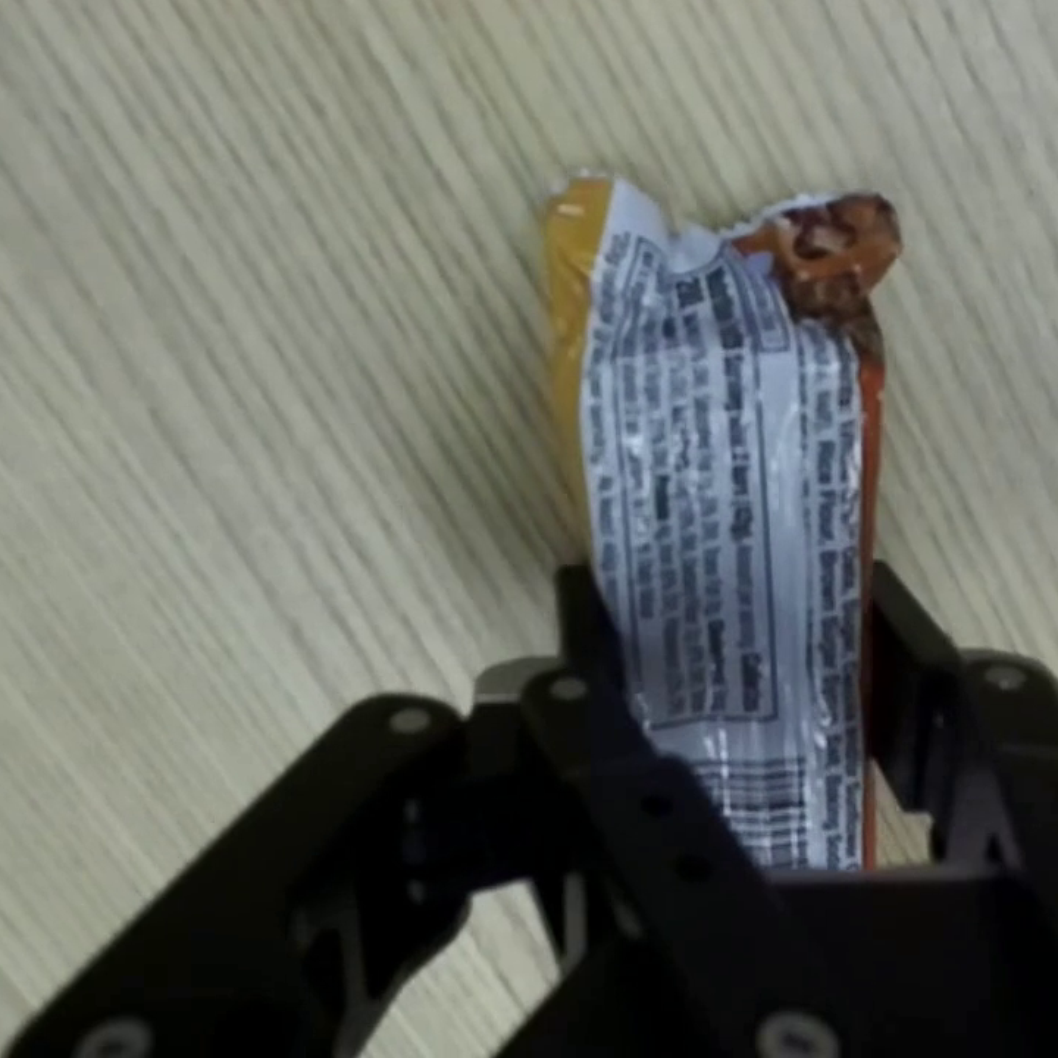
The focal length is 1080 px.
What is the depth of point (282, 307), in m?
0.165
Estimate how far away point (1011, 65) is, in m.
0.154
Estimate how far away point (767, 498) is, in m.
0.144
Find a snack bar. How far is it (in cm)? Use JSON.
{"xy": [726, 443], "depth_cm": 14.3}
